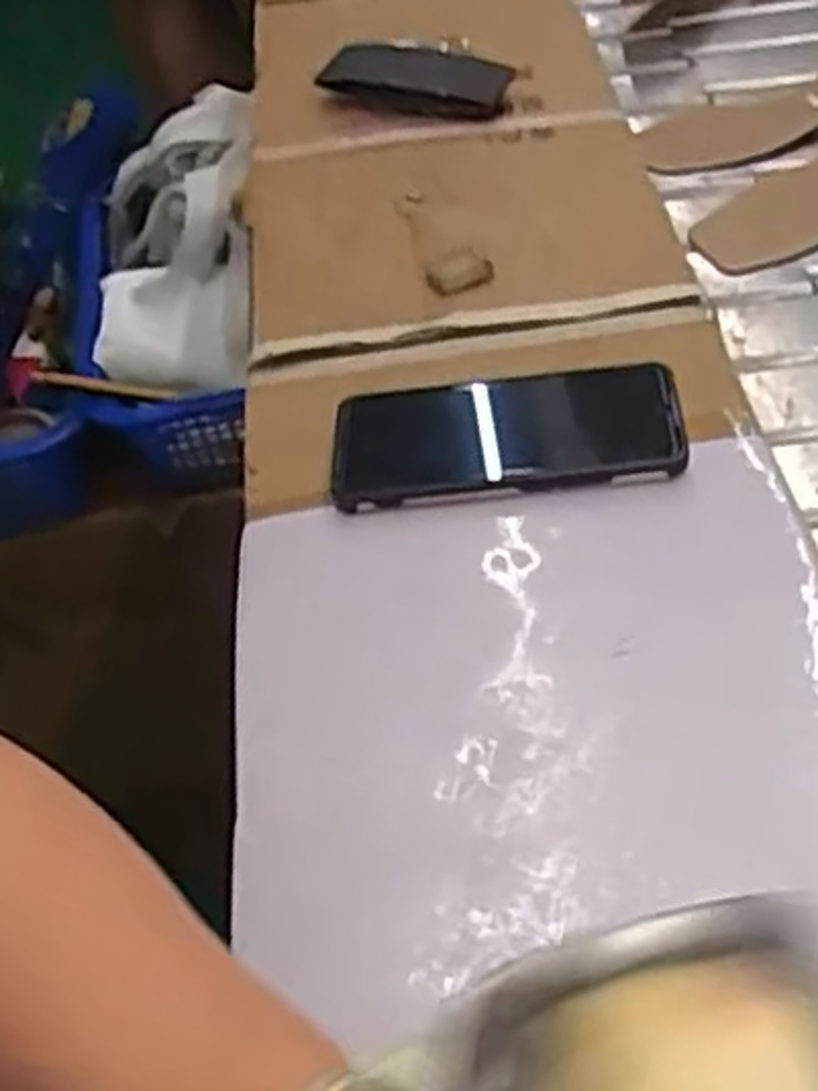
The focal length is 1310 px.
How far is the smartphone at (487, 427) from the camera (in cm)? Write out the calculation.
Edge pixels: (331, 456), (683, 416)
Actual span across the line of sight ~ 16.8 cm
Apparent span = sqrt((683 - 331)**2 + (456 - 416)**2) = 354 px
Distance from the camera = focal length * actual span / apparent span = 1310 * 16.8 / 354 = 62.2 cm
